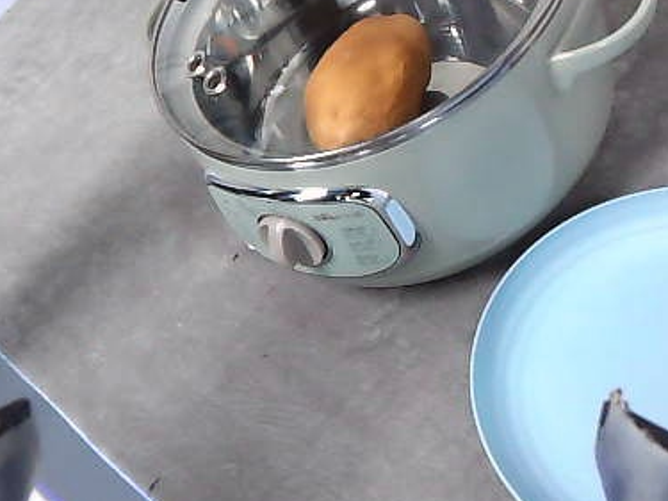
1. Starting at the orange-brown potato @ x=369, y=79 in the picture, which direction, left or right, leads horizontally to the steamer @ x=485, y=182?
right
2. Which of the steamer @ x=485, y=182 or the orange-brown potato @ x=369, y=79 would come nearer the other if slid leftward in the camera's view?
the steamer
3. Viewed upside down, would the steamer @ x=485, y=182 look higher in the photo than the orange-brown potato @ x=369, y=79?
yes
